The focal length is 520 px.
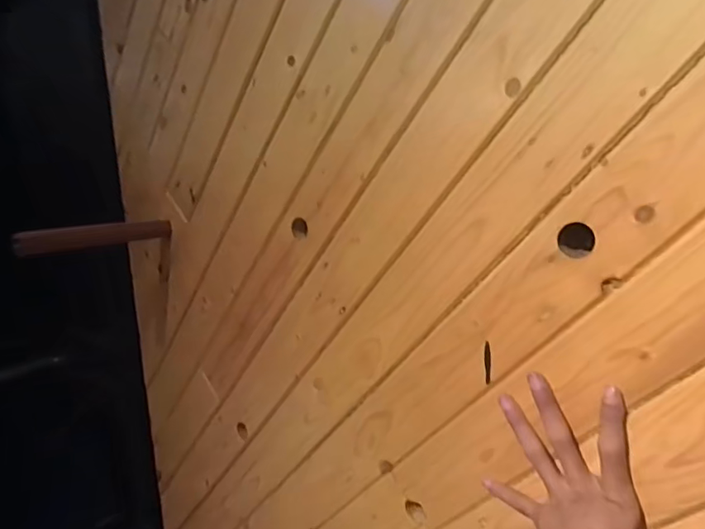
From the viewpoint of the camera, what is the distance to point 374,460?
0.580m

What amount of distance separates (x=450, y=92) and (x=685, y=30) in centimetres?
17.2

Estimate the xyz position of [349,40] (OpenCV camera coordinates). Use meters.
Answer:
(-0.004, -0.221, 0.510)

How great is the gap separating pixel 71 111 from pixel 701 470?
5.974ft

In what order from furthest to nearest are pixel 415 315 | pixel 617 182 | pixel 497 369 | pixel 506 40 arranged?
pixel 415 315 > pixel 497 369 > pixel 506 40 > pixel 617 182

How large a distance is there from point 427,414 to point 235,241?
35.5 centimetres

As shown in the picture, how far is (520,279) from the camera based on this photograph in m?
0.429

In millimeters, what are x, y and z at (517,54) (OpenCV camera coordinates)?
(128, -163, 404)

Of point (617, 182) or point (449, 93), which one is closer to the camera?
point (617, 182)

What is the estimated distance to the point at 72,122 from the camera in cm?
165.0

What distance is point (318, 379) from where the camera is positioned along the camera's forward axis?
627 millimetres

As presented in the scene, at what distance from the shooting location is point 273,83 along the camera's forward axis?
0.586 m

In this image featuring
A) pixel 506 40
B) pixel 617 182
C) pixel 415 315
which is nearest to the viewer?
pixel 617 182

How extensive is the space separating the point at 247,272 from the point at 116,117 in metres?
0.381

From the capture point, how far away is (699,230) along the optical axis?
1.119ft

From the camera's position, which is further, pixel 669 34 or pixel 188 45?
pixel 188 45

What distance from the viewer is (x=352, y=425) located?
59.6 cm

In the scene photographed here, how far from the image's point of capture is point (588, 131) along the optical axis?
0.377 meters

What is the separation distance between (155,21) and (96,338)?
2.507 ft

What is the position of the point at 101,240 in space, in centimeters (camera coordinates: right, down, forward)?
(-36.0, -3.4, 72.6)

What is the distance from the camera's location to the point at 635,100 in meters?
0.354

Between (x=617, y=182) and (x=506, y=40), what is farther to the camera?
(x=506, y=40)

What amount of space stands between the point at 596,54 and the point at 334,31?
0.259 meters
